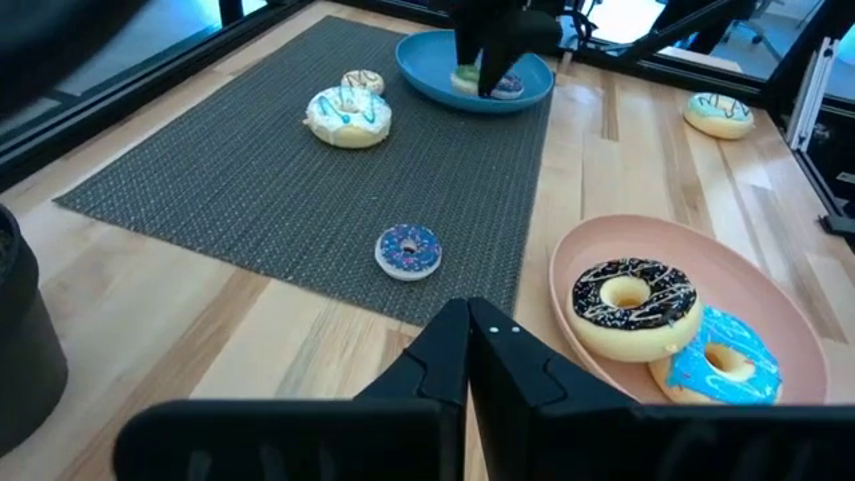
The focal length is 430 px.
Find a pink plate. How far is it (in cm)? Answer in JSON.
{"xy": [612, 235], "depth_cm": 37.1}
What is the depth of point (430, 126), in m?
0.481
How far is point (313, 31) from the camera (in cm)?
61.8
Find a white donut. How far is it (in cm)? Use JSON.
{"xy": [349, 114], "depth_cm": 41.8}
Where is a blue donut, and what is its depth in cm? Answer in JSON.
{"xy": [410, 251], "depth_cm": 32.6}
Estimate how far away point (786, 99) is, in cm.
64.0
